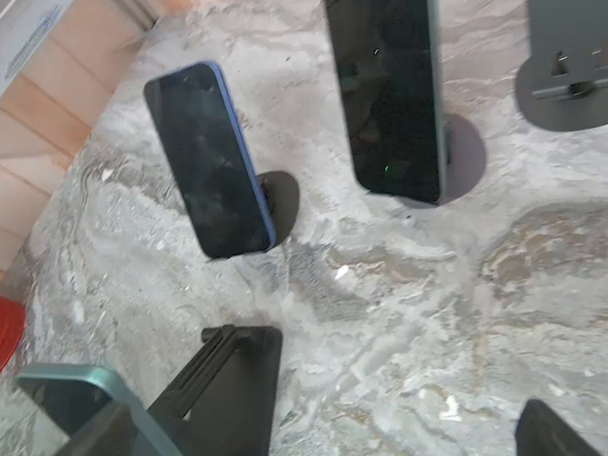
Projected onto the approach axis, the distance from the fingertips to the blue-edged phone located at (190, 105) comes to 10 inches.
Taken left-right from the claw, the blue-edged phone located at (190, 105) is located 4 inches to the left.
